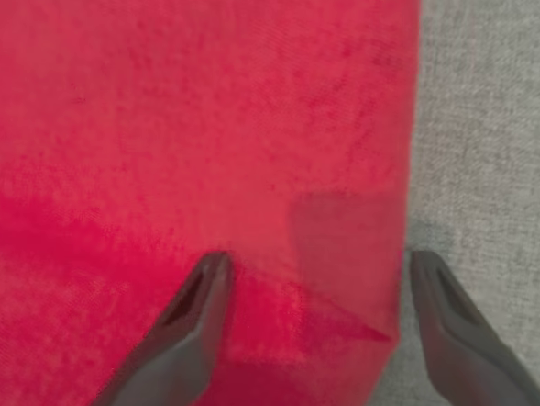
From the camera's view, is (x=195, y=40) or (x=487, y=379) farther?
(x=195, y=40)

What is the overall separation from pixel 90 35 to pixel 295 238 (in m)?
0.076

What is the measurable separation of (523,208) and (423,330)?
4.1 centimetres

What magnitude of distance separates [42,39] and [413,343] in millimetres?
125

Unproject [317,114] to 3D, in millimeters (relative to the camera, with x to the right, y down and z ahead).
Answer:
(12, -22, 113)

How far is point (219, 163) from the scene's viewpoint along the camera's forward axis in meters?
0.116

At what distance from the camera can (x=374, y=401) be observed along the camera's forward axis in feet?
0.352

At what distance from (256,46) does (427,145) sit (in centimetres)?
5.0

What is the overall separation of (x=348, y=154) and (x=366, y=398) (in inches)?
2.36

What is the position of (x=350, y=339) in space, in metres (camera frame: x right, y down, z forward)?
(0.020, 0.033, 0.107)

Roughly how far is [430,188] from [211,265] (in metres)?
0.056

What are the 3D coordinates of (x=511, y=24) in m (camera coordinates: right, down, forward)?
(0.061, -0.045, 0.111)

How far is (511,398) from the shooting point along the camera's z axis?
2.61 inches

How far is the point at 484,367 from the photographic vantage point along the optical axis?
0.237ft

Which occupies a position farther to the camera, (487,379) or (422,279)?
(422,279)

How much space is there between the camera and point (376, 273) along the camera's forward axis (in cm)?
10.8

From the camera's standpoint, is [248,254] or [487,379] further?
[248,254]

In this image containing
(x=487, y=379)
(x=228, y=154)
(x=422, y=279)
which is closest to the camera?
(x=487, y=379)

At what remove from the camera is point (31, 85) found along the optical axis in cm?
12.6

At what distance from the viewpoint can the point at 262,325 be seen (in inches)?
4.31

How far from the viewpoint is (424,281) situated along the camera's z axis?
94mm

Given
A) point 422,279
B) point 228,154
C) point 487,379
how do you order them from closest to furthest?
point 487,379 → point 422,279 → point 228,154

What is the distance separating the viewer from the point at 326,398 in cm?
10.7
